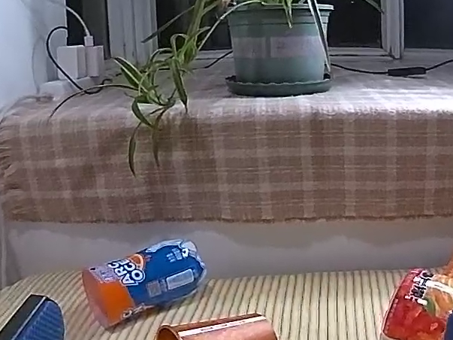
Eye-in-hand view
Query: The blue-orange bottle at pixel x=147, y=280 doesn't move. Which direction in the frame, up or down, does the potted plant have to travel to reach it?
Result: down
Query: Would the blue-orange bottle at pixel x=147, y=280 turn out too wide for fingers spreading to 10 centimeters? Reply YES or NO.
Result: NO
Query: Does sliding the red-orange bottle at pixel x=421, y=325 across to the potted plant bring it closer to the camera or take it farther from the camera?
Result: farther
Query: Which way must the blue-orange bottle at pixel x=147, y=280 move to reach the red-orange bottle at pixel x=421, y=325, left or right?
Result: right
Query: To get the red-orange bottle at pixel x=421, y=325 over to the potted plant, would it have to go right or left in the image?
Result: left
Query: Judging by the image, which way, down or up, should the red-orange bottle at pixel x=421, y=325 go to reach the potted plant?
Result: up
